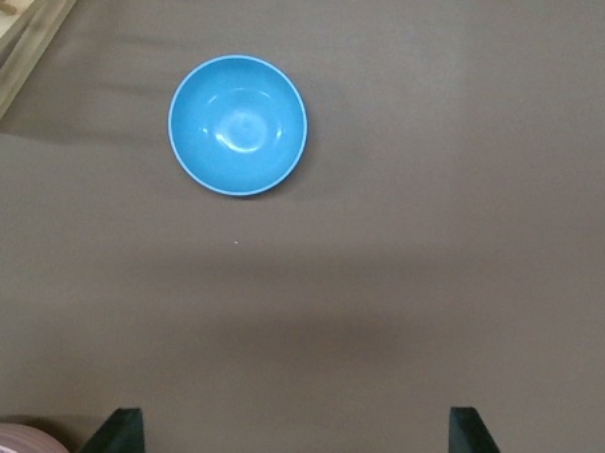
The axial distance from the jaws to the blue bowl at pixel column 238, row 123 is 38.7cm.
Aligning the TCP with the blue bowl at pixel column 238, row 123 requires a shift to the left.
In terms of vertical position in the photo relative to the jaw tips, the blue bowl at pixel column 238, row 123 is further up.
